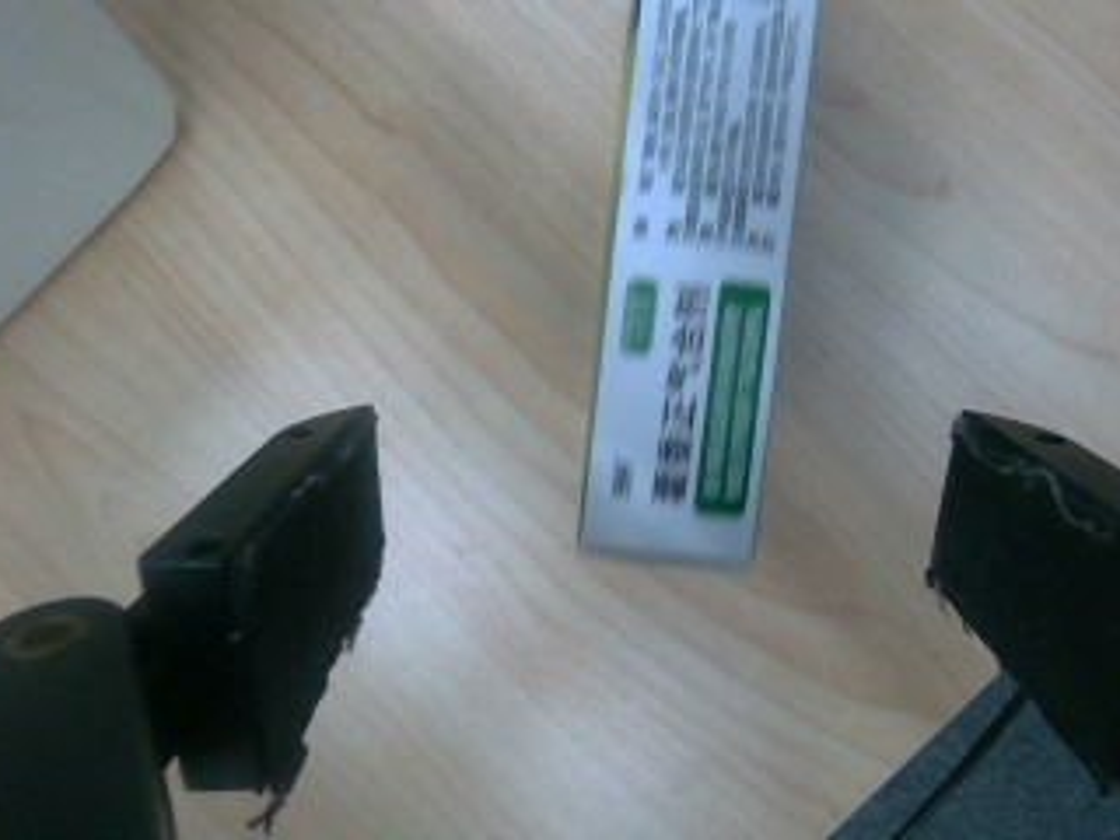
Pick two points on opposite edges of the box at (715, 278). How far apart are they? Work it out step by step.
Actual size ≈ 2.7 cm
Edges: (609, 266), (783, 286)
Size in the image = √((783 − 609)² + (286 − 266)²) = 175 px
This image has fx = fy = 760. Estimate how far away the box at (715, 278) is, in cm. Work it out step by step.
Distance = focal length × actual size ÷ size in the image = 760 × 2.7 ÷ 175 = 11.7 cm
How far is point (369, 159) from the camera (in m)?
0.207
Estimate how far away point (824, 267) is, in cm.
20.8
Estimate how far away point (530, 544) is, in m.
0.213
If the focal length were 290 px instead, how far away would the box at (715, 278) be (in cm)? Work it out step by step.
Distance = focal length × actual size ÷ size in the image = 290 × 2.7 ÷ 175 = 4.5 cm
